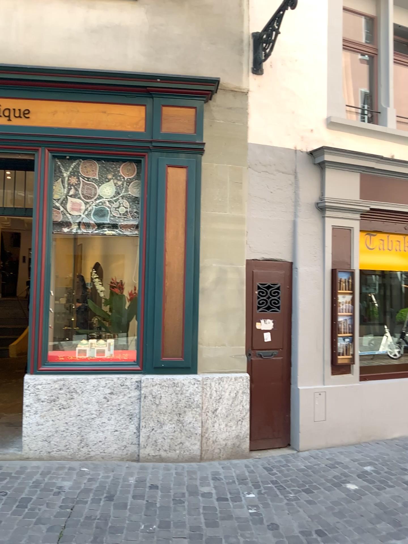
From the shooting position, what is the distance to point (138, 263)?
4.34 m

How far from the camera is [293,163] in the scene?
4762mm

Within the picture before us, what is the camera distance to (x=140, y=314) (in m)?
4.30

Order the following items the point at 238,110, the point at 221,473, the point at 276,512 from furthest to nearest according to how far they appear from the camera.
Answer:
the point at 238,110, the point at 221,473, the point at 276,512

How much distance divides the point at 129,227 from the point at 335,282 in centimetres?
224

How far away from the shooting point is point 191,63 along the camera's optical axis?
4441mm

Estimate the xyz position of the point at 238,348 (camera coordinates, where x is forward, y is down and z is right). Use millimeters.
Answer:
(4406, 758, 322)

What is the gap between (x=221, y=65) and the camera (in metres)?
4.52

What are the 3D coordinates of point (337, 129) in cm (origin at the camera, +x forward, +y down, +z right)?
(488, -151, 143)

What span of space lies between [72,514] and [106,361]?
1.42 metres

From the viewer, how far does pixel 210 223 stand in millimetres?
4422

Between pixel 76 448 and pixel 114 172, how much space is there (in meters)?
2.61

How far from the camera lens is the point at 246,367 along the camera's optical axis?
4.46 m

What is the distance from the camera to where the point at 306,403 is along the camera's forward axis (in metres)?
4.61

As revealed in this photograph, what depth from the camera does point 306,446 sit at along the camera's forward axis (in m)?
4.57

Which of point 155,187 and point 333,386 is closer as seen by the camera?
point 155,187

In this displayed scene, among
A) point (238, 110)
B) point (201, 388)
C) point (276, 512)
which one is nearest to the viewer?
point (276, 512)

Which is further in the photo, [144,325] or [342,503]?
[144,325]

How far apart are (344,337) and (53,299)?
3.05 metres

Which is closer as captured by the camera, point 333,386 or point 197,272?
point 197,272

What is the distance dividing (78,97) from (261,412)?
353 cm

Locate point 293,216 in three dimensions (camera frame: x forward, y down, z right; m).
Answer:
(4.74, -0.56, 0.92)

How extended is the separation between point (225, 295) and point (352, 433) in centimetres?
205
